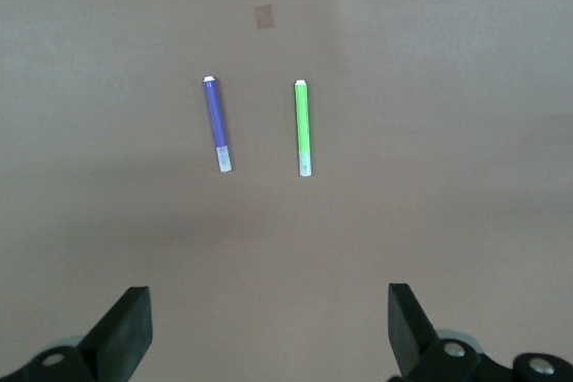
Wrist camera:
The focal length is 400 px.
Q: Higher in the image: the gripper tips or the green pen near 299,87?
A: The green pen near 299,87.
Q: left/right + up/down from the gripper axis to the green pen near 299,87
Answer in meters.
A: Right by 0.013m, up by 0.101m.
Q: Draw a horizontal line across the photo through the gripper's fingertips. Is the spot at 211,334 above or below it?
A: Below.
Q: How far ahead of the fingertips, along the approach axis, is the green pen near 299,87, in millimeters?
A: 391mm.
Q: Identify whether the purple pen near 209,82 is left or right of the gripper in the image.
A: Left.
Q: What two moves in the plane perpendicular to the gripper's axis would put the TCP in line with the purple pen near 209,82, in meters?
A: Left by 0.109m, up by 0.108m.
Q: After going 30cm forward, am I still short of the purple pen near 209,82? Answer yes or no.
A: Yes.
